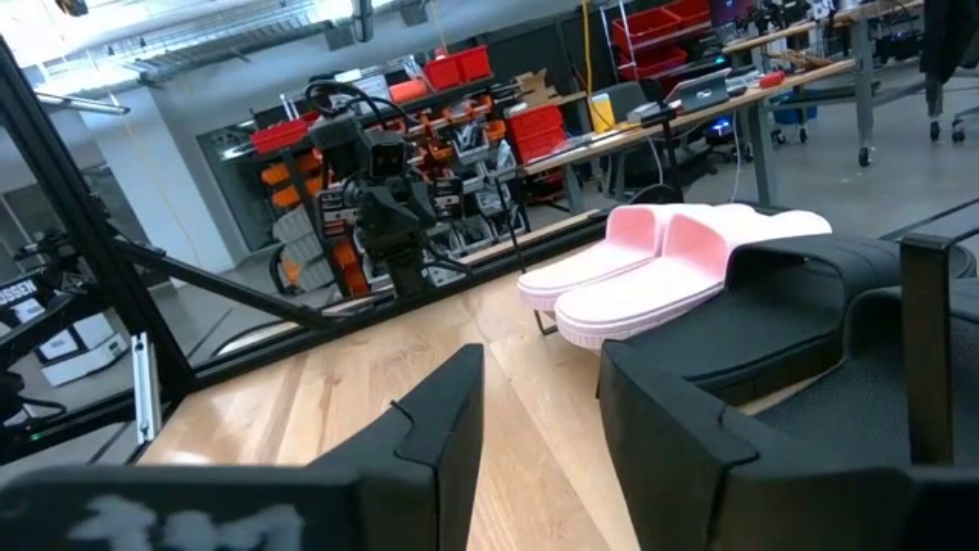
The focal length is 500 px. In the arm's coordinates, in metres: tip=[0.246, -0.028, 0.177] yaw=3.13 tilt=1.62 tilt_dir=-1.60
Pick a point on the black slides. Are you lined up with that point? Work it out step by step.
Black slides: at (857, 331)
Where the gripper would land if it went straight down: below the picture
Gap right in the picture ≈ 0.150 m
Gap up in the picture ≈ 0.130 m
Picture right, in the arm's axes = (cos(yaw), sin(yaw)) = (cos(3.13), sin(3.13)) = (-1.000, 0.012)
Picture up, in the arm's axes = (-sin(yaw), cos(yaw)) = (-0.012, -1.000)
Move = gap right * picture right + gap up * picture up = 0.150 * (-1.000, 0.012) + 0.130 * (-0.012, -1.000) = (-0.152, -0.128) m
Goal = tip + move = (0.246, -0.028) + (-0.152, -0.128) = (0.094, -0.156) m
Distance to move = sqrt((-0.152)^2 + (-0.128)^2) = 0.199 m
Lined up (within 0.02 m)? 0.199 >= 0.02, so no
